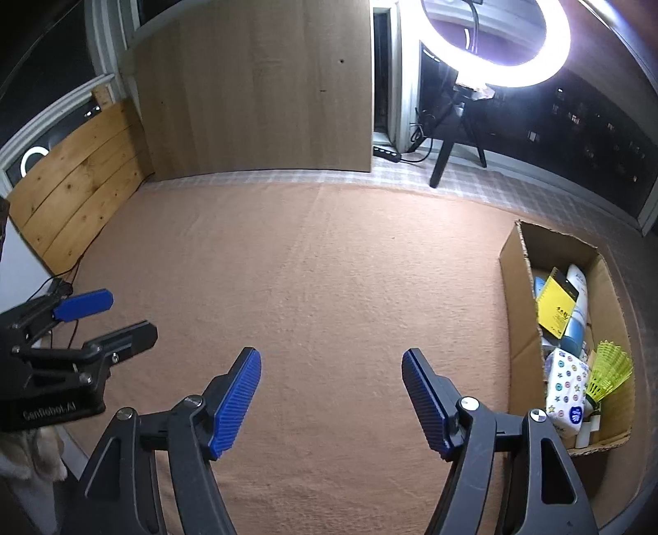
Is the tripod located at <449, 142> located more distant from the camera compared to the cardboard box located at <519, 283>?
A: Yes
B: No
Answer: A
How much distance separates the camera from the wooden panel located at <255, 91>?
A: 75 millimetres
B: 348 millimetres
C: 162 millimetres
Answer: B
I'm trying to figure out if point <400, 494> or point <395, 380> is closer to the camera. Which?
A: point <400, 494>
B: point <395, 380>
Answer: A
